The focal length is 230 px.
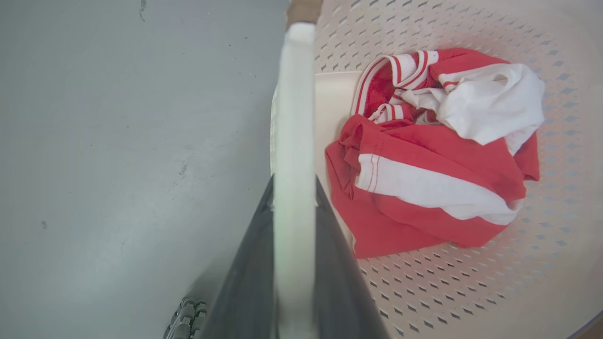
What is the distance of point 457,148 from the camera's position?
19.7 cm

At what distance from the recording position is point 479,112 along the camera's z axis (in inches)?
7.41

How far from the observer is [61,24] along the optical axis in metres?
0.356

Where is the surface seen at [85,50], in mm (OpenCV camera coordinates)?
(-357, -187, 367)

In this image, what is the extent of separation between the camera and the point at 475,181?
7.62 inches

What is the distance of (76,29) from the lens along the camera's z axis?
36.2cm

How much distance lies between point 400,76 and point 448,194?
0.117m

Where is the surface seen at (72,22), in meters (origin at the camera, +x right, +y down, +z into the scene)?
(-0.377, -0.233, 0.360)

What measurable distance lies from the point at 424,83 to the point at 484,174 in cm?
10.0

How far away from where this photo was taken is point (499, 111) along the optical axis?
184 mm

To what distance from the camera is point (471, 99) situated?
0.621ft

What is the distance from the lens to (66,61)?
0.362 meters

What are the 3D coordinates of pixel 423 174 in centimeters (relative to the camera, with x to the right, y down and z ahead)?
(10.2, 1.0, 19.0)

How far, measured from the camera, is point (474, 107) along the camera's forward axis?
18.9 cm
